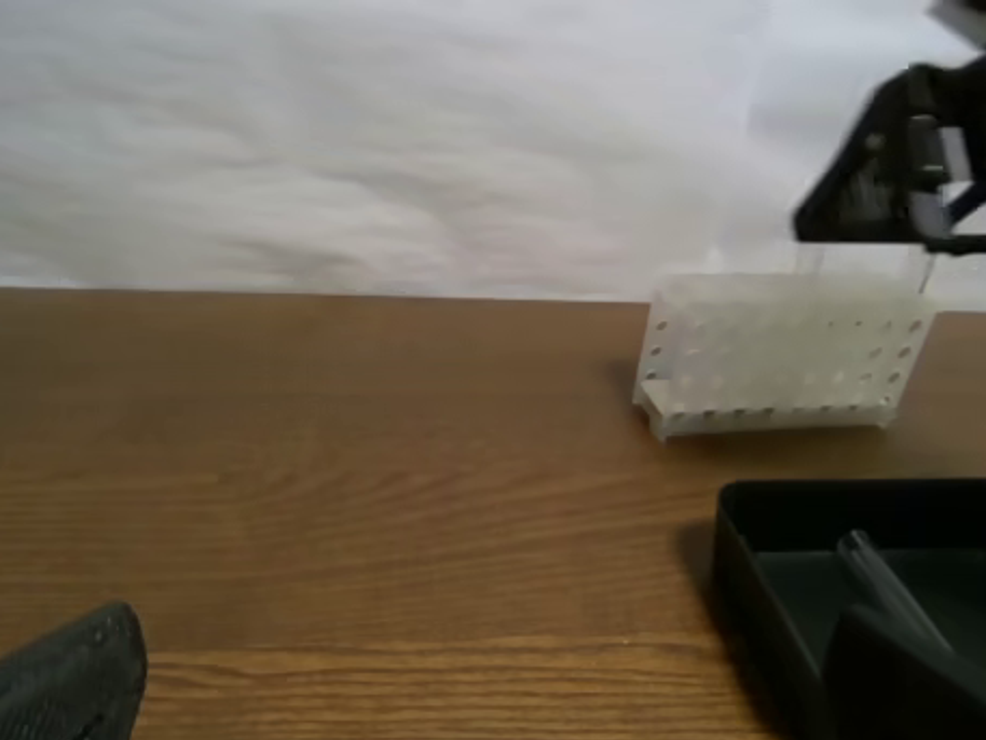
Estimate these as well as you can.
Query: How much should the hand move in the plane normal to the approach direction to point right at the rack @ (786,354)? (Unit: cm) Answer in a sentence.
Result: Shift 17.2 cm to the right and 10.3 cm down.
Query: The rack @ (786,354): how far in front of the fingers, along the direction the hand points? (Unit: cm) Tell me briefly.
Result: About 34.5 cm, forward only.
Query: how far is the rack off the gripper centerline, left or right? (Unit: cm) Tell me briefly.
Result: 17.2 cm to the right, roughly.
